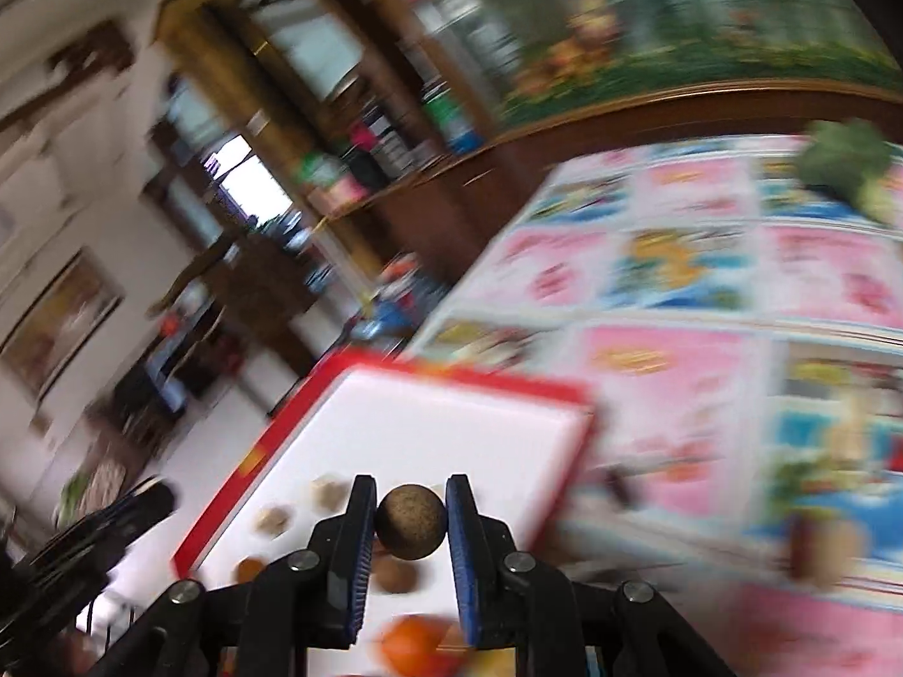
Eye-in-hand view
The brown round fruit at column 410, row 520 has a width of 0.9 in.
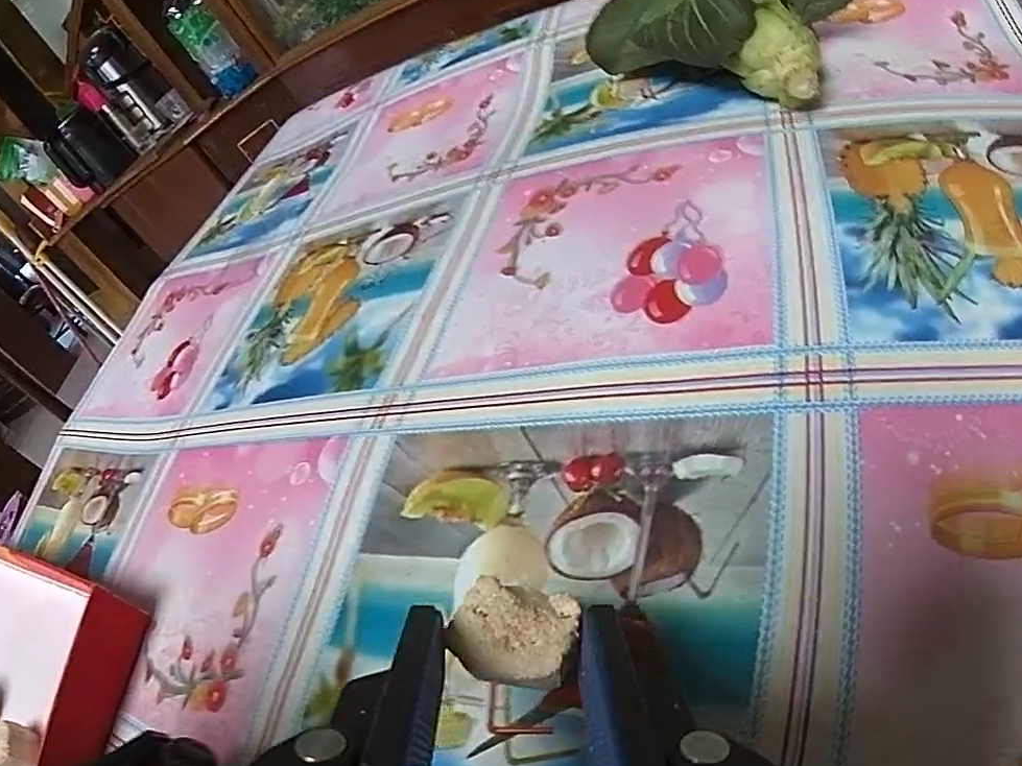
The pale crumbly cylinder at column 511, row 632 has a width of 1.0 in.
